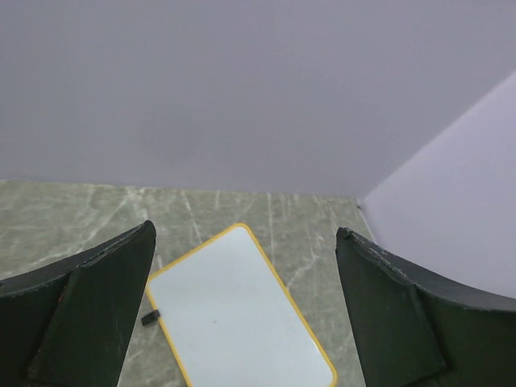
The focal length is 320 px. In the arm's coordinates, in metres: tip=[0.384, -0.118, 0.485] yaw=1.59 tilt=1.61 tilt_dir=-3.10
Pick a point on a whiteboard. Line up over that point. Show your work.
Whiteboard: at (235, 315)
Where the gripper would land: below the image
Offset right in the image ≈ 0.147 m
Offset up in the image ≈ 0.115 m
Image right, in the arm's axes = (cos(yaw), sin(yaw)) = (cos(1.59), sin(1.59)) = (-0.019, 1.000)
Image up, in the arm's axes = (-sin(yaw), cos(yaw)) = (-1.000, -0.019)
Move = offset right × image right + offset up × image up = 0.147 × (-0.019, 1.000) + 0.115 × (-1.000, -0.019) = (-0.118, 0.145) m
Goal = tip + move = (0.384, -0.118) + (-0.118, 0.145) = (0.266, 0.027) m
Length of the move = √((-0.118)² + 0.145²) = 0.187 m
Lined up before the move (within 0.02 m)? 0.187 ≥ 0.02, so no
